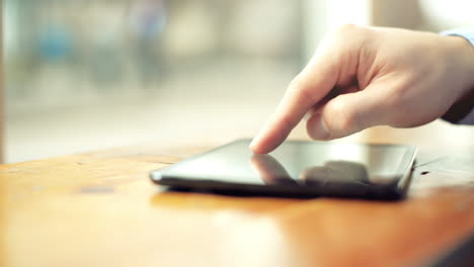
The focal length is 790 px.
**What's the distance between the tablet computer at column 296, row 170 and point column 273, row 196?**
55 millimeters

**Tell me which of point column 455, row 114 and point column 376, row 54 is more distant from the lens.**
Point column 455, row 114

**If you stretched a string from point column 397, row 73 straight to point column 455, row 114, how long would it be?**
171 millimeters

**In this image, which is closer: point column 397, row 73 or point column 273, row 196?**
Point column 273, row 196

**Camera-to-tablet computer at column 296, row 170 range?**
595 millimeters

